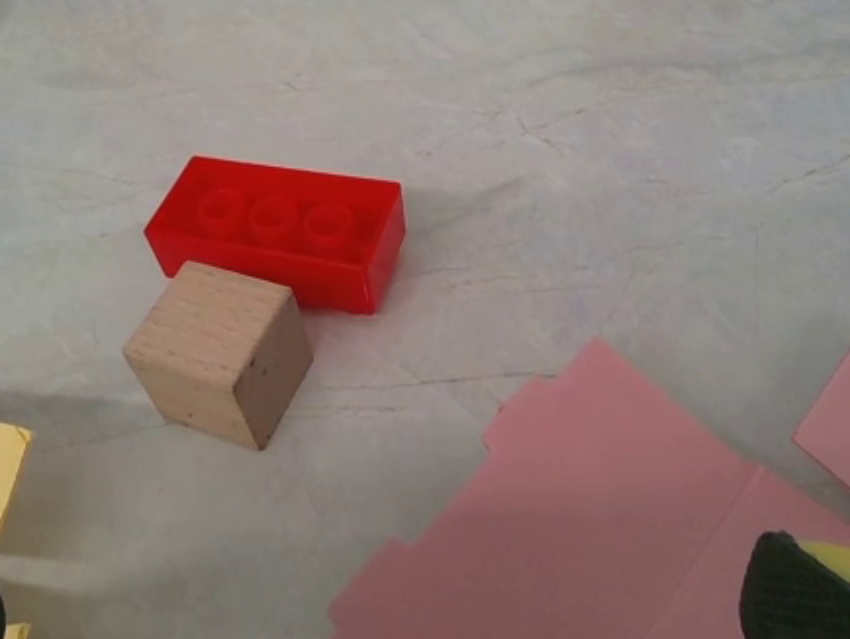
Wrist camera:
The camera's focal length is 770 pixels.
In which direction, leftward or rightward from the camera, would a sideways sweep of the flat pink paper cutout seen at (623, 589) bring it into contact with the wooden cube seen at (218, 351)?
leftward
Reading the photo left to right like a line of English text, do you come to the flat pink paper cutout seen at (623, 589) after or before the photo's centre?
after
